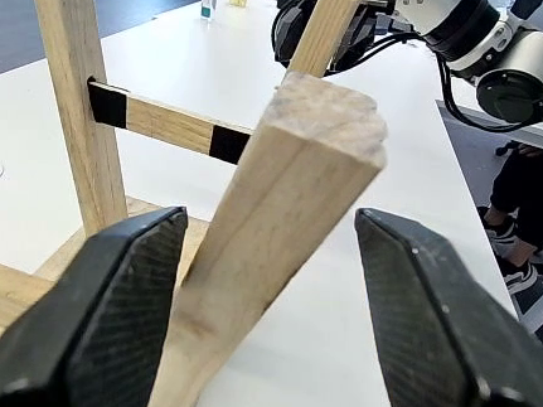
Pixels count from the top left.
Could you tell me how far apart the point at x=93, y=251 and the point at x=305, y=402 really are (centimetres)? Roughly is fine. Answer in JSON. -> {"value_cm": 25}
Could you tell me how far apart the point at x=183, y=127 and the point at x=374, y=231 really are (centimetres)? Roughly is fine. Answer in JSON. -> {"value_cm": 13}
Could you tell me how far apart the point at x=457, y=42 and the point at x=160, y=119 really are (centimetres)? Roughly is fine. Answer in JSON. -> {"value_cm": 31}
